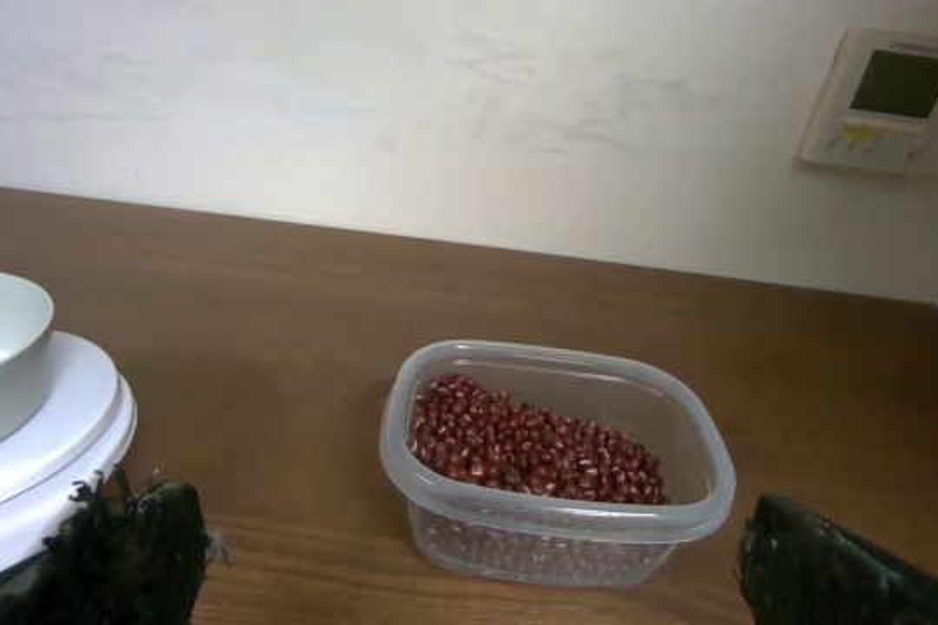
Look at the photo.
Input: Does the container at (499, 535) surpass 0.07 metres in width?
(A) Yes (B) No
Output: A
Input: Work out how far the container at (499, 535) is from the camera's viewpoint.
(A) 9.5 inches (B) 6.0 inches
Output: A
